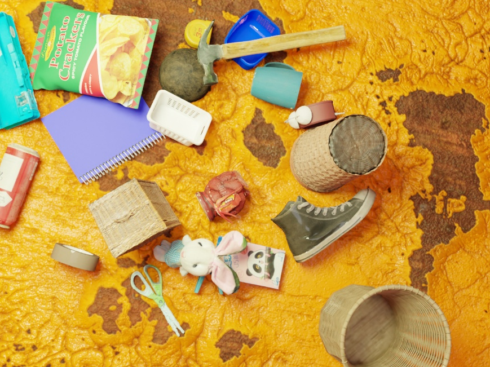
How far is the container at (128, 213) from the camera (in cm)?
103.3
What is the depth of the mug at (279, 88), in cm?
115.6
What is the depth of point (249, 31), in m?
1.128
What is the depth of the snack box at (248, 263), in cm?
112.8
